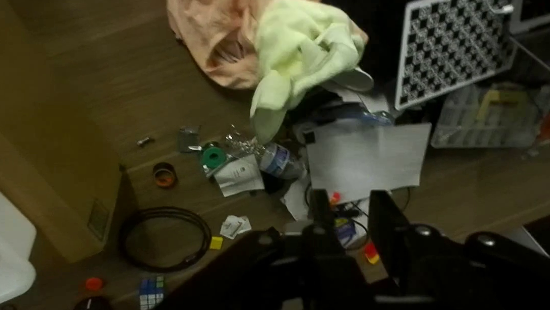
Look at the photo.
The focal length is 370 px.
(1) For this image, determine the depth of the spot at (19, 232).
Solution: 47.1cm.
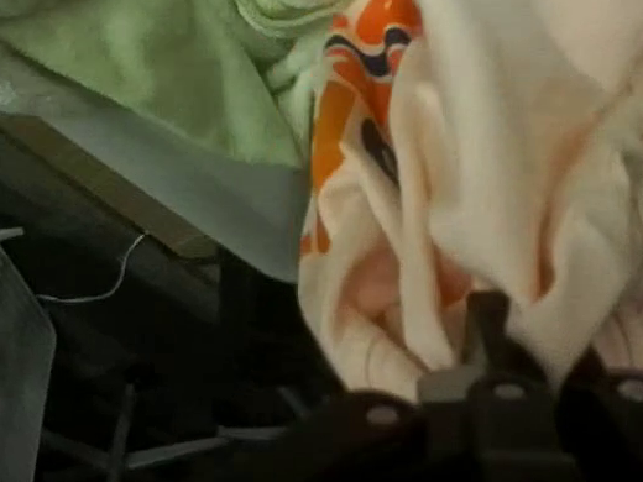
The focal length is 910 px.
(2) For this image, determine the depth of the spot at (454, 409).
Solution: 13.2cm.
